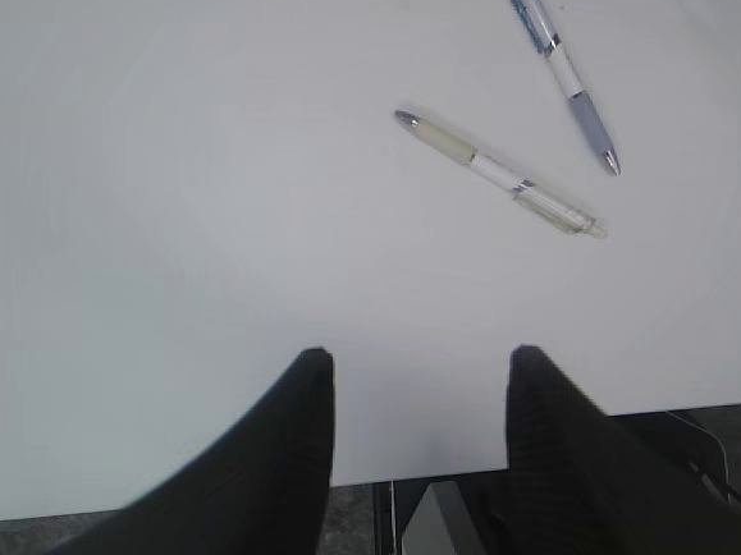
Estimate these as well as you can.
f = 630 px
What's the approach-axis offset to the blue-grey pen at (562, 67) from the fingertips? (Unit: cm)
approx. 29.9 centimeters
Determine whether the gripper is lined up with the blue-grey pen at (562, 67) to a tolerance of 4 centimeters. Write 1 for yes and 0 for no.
0
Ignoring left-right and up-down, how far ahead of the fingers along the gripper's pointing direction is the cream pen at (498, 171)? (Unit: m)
approx. 0.264 meters
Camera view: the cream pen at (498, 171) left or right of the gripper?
right
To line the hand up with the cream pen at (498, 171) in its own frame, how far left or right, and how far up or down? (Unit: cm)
right 4.9 centimeters / down 3.2 centimeters
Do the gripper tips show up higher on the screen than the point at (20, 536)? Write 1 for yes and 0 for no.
1
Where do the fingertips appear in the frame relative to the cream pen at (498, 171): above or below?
below
